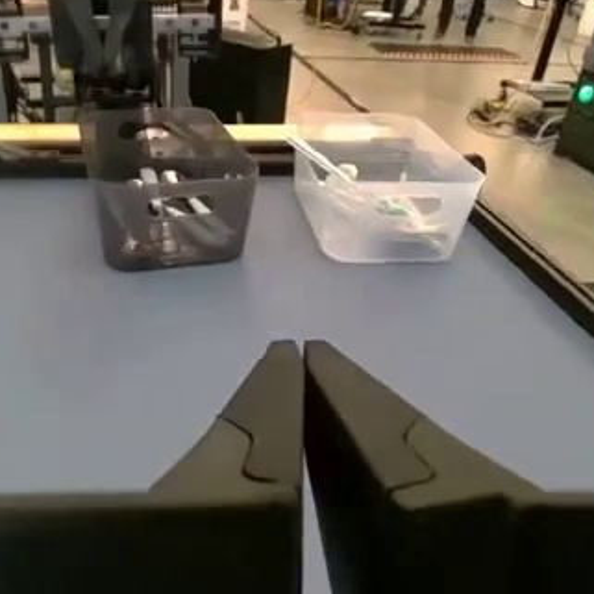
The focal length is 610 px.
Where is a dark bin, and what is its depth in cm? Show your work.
Pixel: (173, 222)
Edge pixels: (95, 194), (257, 176)
Apparent span = sqrt((257 - 95)**2 + (194 - 176)**2) = 163 px
Real span ~ 13.0 cm
Distance from the camera = focal length * real span / apparent span = 610 * 13.0 / 163 = 48.7 cm
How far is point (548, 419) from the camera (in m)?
0.394
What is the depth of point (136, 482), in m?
0.333
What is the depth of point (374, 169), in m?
0.683
